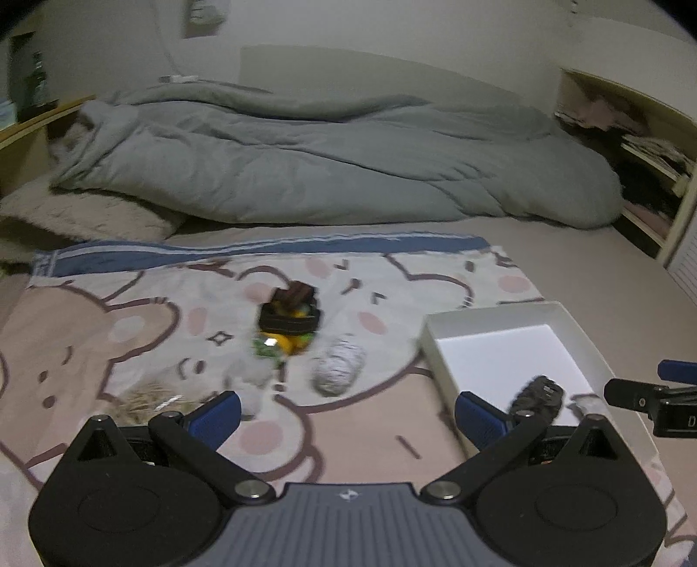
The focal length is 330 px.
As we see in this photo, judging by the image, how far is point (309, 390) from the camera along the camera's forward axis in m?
0.380

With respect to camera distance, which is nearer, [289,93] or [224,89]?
[224,89]

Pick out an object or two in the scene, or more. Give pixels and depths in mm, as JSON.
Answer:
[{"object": "cartoon blanket", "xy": [131, 314], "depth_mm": 420}]

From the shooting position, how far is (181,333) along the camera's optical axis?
0.418 meters

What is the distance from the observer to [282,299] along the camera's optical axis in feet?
1.220

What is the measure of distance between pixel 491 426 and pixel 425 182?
0.738 meters

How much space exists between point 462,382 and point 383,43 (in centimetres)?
115.8

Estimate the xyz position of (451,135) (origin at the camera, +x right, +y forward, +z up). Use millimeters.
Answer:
(331, 878, 579)

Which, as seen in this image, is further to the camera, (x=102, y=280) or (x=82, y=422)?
(x=102, y=280)

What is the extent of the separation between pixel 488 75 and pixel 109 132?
135.2 cm

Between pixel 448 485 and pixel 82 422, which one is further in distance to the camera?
pixel 82 422

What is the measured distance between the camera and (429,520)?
52 millimetres

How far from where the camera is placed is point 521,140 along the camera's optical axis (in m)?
0.951

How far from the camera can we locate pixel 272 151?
2.187 ft

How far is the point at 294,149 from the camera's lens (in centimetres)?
68.2

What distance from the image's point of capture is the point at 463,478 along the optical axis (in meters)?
0.064

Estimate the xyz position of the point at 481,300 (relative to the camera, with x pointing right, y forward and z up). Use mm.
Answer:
(238, 548, 33)

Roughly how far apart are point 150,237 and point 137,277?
123 millimetres
